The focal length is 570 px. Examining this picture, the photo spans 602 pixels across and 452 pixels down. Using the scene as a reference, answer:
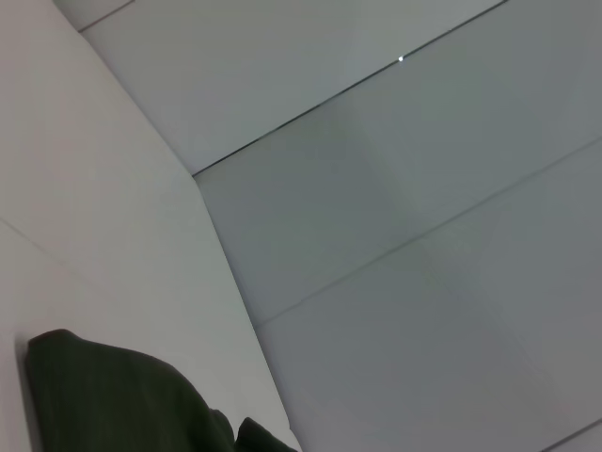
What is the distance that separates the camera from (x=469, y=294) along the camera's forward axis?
37.18 inches

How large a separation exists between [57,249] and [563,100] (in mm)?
961

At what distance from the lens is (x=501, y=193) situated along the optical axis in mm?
1022

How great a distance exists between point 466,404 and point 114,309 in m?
0.585

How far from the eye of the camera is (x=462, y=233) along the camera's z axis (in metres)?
1.005

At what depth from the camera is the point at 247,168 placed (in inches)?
47.75

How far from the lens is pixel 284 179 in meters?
1.172

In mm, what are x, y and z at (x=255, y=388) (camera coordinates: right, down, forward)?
(-55, 223, 808)

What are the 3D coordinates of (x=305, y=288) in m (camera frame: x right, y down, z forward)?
(0.019, 0.107, 1.042)

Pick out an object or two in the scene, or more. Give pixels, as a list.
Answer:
- shirt [114, 399]

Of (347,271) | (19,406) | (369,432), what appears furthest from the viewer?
(347,271)

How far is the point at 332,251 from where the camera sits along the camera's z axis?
106.3 cm

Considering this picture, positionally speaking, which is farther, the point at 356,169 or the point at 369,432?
the point at 356,169

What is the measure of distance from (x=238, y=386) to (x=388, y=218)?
468 mm

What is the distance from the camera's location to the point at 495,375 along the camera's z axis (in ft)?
2.852

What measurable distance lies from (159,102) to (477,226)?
2.036ft

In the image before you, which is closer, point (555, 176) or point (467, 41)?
point (555, 176)

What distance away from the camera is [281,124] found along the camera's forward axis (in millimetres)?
1228
